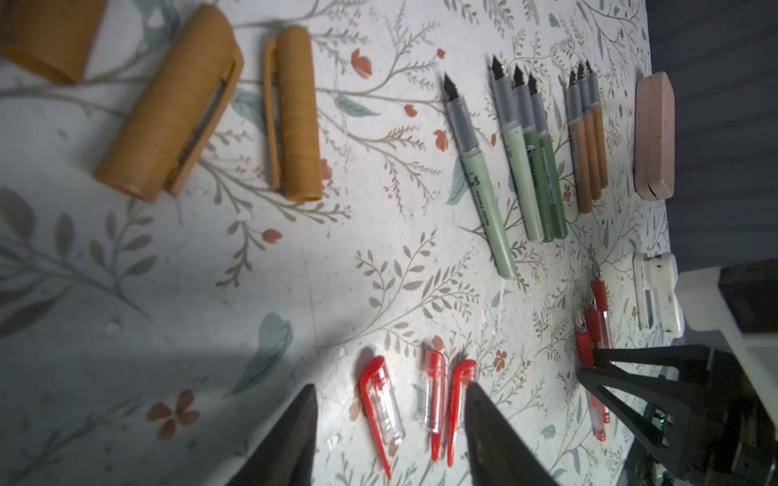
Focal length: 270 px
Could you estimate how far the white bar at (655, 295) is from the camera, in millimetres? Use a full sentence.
From the lens, the white bar at (655, 295) is about 352 mm away.
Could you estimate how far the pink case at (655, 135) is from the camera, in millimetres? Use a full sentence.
From the lens, the pink case at (655, 135) is about 368 mm away.
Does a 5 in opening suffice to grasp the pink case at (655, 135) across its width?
Yes
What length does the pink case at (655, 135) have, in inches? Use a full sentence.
The true length of the pink case at (655, 135), not its pixel size, is 7 in.
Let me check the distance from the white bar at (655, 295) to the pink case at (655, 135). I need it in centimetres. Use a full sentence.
The estimated distance from the pink case at (655, 135) to the white bar at (655, 295) is 20 cm.
